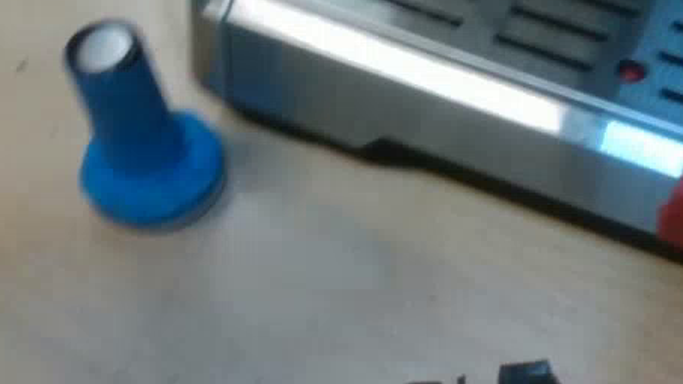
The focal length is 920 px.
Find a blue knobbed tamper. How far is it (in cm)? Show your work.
Pixel: (134, 142)
Endpoints: (134, 28), (159, 224)
Size in the image = √((159 − 134)² + (224 − 28)²) = 198 px
Physical size ≈ 7.2 cm
Distance = focal length × physical size / size in the image = 920 × 7.2 / 198 = 33.5 cm
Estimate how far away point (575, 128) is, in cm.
30.4
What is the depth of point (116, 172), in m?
0.331
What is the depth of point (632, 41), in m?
0.321
